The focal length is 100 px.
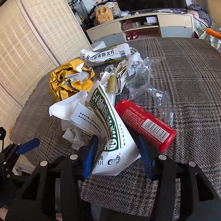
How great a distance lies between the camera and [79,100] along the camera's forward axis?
4.97 inches

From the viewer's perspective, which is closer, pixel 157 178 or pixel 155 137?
pixel 157 178

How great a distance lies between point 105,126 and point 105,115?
0.039 ft

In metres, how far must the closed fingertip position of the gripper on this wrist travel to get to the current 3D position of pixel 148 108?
0.074

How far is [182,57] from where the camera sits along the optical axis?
0.204 metres

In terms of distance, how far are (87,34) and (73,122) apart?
159.9 centimetres

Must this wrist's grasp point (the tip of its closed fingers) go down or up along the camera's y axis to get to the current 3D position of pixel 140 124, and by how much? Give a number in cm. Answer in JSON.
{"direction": "up", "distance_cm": 2.1}

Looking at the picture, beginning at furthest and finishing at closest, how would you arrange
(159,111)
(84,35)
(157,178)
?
(84,35), (159,111), (157,178)

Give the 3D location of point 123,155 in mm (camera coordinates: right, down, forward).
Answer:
(12, 43, 93)

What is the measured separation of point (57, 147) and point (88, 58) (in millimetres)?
252

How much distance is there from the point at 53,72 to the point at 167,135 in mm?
197

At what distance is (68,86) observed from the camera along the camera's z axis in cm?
15.4

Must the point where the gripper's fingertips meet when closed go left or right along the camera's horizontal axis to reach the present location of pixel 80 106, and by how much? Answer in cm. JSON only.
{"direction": "left", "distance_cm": 4.2}

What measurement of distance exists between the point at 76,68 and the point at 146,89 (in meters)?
0.130

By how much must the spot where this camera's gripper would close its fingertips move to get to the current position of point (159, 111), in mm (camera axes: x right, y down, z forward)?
(66, -36, 22)

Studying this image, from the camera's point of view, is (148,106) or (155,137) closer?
(155,137)

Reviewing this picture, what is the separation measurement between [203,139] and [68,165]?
16.2cm

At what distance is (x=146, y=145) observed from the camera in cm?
8.8

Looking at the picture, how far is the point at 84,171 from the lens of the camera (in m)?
0.066

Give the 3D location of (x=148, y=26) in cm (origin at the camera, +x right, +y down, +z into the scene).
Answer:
(47.4, -109.9, 96.3)

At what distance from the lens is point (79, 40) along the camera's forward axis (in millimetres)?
850

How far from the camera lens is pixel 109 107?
9.6 centimetres

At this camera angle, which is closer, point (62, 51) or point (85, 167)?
point (85, 167)

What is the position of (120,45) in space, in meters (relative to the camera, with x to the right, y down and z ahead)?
(0.026, -0.177, 0.245)

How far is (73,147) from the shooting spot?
0.152 m

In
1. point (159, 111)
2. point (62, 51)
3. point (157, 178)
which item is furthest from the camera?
point (62, 51)

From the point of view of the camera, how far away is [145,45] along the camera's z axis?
0.312m
